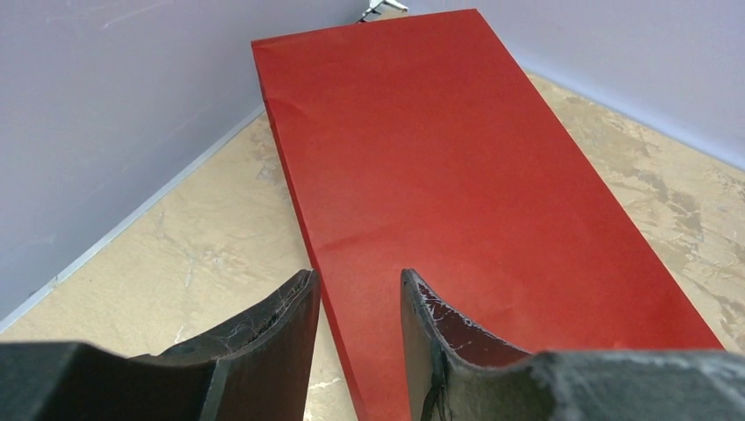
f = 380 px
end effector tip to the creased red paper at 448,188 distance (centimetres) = 16.9
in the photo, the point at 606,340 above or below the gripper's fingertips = below
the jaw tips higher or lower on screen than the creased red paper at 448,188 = lower
